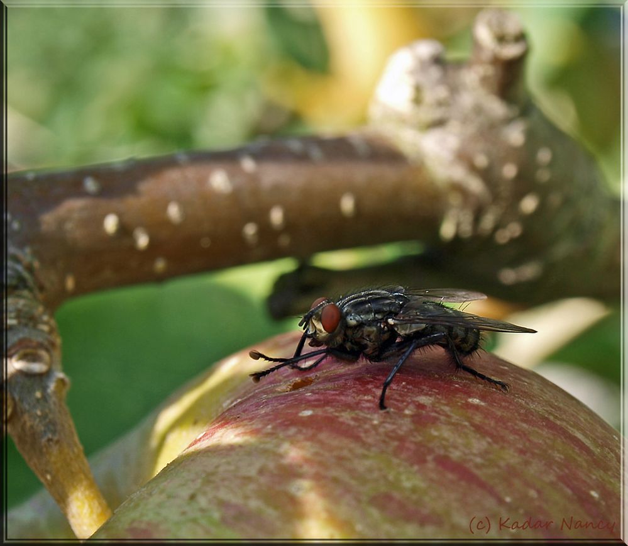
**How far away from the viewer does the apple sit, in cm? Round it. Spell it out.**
Seven centimetres.

